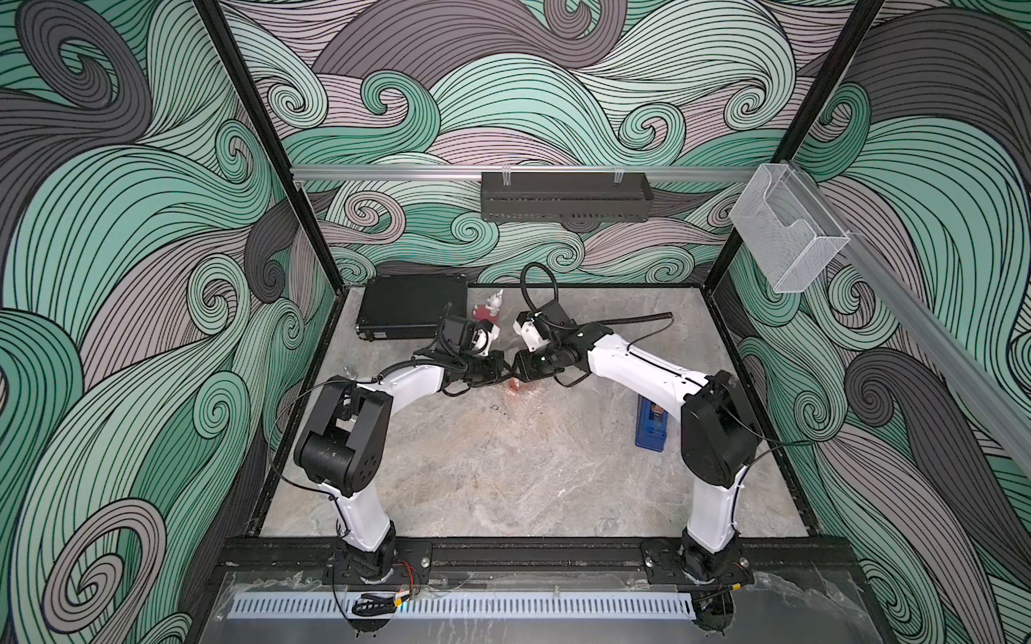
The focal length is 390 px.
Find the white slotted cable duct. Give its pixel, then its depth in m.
(242, 605), 0.709 m
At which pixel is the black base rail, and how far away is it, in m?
(244, 562), 0.761 m
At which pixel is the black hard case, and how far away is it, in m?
(389, 309), 1.163 m
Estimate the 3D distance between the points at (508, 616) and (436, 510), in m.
0.233
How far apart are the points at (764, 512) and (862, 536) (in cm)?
15.9
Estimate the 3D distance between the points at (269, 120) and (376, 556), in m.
0.926
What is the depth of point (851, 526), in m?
0.770
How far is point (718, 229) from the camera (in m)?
1.122
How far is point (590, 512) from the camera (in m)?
0.812
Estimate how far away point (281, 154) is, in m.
0.924
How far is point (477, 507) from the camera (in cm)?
81.9
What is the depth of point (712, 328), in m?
1.133
